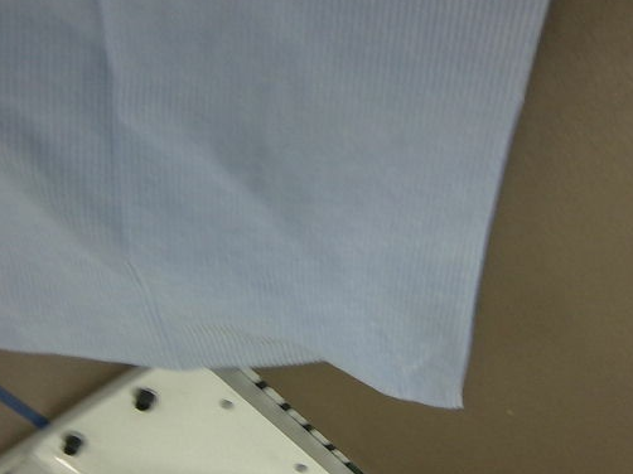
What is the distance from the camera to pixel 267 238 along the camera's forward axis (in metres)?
0.27

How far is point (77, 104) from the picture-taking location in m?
0.24

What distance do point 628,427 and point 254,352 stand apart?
0.21 metres

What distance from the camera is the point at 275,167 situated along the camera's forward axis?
25.1 cm

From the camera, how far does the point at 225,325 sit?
11.89 inches

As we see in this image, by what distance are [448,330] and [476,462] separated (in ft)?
0.37

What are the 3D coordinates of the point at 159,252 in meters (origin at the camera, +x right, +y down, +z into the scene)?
(-0.073, 0.007, 0.273)

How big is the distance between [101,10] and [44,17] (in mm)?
23

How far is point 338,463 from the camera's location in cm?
36.7

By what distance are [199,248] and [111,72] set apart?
8.5 centimetres

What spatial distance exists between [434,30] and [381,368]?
17.1cm

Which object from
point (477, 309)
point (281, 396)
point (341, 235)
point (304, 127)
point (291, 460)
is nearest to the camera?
point (304, 127)

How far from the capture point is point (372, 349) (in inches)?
11.73

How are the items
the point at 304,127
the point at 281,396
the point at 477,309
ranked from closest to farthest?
the point at 304,127 < the point at 477,309 < the point at 281,396

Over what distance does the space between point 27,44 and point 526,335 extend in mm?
265

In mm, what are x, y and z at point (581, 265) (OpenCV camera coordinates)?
(125, 13, 272)

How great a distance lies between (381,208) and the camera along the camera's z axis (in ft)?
0.84

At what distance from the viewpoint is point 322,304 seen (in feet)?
0.94

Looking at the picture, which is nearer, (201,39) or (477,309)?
(201,39)

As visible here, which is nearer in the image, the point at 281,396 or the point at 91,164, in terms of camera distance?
the point at 91,164

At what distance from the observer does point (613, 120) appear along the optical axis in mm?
235

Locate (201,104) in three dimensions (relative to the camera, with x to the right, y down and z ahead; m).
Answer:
(-0.047, -0.054, 0.238)

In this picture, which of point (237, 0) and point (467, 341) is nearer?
point (237, 0)
